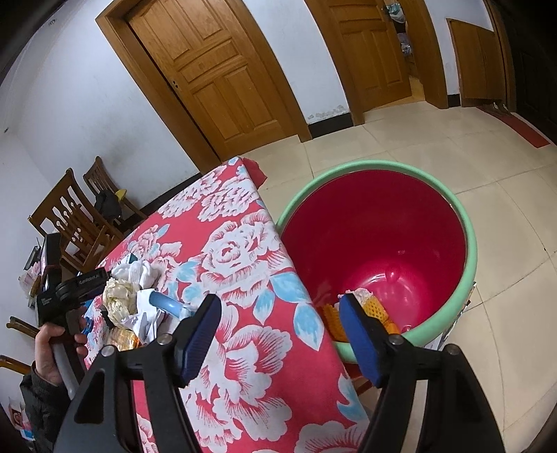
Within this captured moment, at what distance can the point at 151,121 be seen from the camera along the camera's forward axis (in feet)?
4.264

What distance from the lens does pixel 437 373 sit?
0.056 meters

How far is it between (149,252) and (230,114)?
5.507 feet

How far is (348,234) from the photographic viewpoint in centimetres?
34.8

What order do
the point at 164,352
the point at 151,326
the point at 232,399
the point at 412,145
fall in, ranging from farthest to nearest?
1. the point at 412,145
2. the point at 151,326
3. the point at 232,399
4. the point at 164,352

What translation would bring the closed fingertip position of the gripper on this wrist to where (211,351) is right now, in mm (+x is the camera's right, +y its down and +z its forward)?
(-61, 60, 36)

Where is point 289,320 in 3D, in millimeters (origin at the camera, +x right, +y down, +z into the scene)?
(8, 60, 156)

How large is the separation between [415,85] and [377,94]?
674 millimetres

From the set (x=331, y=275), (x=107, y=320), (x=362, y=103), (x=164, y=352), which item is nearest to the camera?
(x=164, y=352)

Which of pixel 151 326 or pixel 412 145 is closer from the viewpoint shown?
pixel 151 326

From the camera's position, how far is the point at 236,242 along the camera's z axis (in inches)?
9.45

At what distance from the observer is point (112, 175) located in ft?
5.289

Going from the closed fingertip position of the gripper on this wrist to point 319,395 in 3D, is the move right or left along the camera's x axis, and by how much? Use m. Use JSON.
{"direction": "right", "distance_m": 0.025}

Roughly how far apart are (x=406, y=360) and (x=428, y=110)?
202.5cm

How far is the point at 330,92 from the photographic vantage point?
122.9 centimetres

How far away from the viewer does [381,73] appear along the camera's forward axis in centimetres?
129.9

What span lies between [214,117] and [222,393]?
6.443 feet

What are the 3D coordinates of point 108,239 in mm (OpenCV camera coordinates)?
(-1074, -15, 1028)

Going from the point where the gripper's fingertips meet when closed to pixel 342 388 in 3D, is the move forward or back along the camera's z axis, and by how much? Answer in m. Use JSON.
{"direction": "back", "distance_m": 0.021}

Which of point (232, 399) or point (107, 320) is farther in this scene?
point (107, 320)

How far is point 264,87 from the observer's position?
1364mm

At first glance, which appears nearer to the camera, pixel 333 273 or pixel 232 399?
pixel 232 399

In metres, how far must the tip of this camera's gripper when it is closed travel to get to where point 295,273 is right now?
0.056

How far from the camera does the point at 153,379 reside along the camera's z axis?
2.01 inches

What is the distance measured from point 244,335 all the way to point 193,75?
1.941 m

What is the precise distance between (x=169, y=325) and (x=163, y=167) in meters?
1.883

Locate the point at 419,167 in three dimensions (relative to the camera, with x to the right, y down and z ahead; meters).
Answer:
(0.751, -0.401, 0.913)
